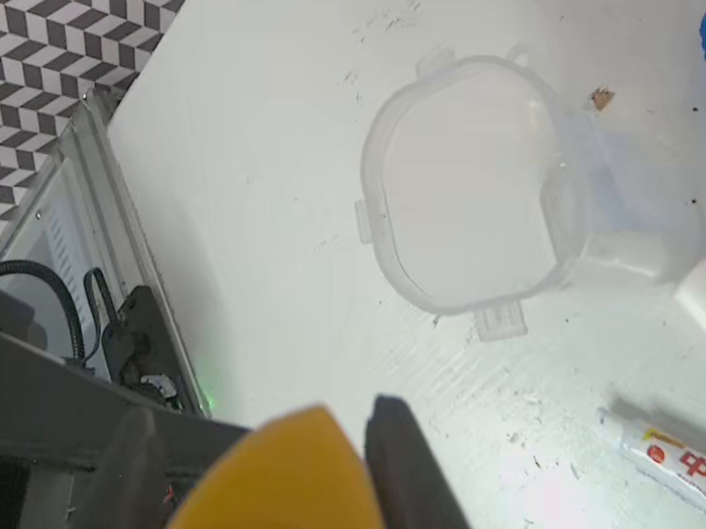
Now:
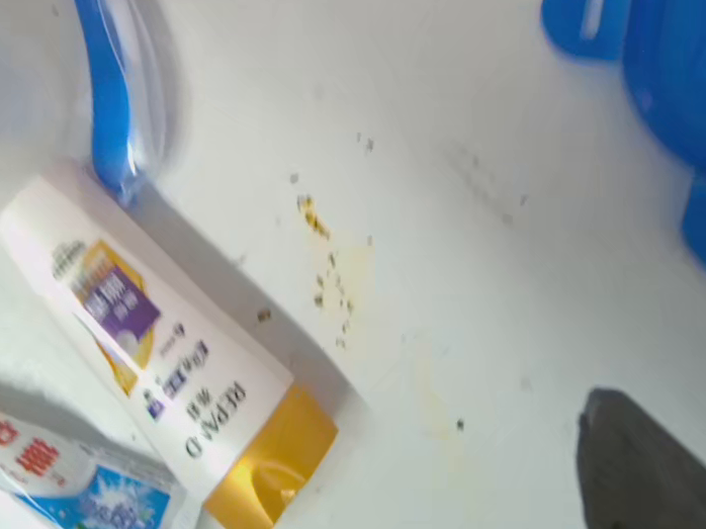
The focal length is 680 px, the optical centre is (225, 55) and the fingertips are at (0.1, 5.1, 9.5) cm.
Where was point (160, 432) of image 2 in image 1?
out of view
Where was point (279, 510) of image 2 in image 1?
out of view
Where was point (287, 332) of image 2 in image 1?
out of view
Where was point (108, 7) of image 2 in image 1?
out of view
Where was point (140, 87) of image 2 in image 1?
out of view
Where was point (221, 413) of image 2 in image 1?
out of view
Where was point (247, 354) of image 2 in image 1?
out of view
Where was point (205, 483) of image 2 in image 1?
out of view
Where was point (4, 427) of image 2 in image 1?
[700, 461]
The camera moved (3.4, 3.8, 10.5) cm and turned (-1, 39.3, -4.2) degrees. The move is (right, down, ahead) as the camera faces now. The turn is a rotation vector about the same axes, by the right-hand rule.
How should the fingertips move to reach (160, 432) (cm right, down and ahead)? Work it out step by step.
Same point in image 1: out of view, so can't triangulate
Depth by eye: about 19.8 cm
Right of the camera: about -1.9 cm
Down from the camera: about 10.3 cm
From the fingertips = (right, down, depth) - fingertips = (-1.9, 10.3, 19.8) - (0.1, 5.1, 9.5) = (-2.0, 5.2, 10.3) cm
Between the fingers? no
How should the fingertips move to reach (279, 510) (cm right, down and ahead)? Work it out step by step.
Same point in image 1: out of view, so can't triangulate
Depth by eye: about 18.9 cm
Right of the camera: about 1.4 cm
Down from the camera: about 11.8 cm
From the fingertips = (right, down, depth) - fingertips = (1.4, 11.8, 18.9) - (0.1, 5.1, 9.5) = (1.3, 6.7, 9.4) cm
Between the fingers? no
